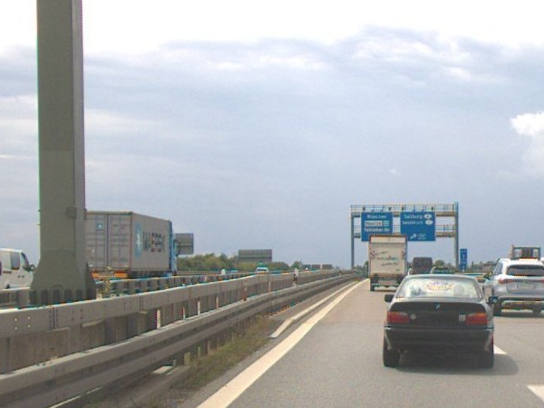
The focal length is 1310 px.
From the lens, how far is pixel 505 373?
60.2 ft

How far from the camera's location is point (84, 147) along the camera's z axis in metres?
15.7

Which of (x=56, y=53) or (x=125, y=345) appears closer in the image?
(x=125, y=345)

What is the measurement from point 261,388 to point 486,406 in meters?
3.20

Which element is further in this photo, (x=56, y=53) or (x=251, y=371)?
(x=251, y=371)

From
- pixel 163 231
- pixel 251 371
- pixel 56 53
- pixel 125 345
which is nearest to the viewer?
pixel 125 345

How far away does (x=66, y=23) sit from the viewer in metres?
15.4

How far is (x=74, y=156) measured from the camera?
15.3 meters

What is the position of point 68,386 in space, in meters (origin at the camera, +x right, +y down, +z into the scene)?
(-1.61, 1.40, 10.66)

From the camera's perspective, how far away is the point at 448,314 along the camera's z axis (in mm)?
17838

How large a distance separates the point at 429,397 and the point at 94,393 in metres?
5.02

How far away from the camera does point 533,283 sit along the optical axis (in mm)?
36875

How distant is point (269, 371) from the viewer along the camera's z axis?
1860 cm

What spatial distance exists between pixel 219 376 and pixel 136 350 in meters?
5.17

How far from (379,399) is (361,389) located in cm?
115

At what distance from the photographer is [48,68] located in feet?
50.3

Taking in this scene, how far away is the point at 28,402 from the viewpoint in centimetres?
950

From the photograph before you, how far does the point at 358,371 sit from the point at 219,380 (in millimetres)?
2331

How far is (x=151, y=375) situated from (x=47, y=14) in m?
4.25

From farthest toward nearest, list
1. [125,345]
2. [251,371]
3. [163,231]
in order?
[163,231], [251,371], [125,345]

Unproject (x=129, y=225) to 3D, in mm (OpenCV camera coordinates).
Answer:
(-7061, 1052, 66977)

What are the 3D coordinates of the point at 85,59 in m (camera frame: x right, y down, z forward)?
(-2.13, -1.58, 15.56)
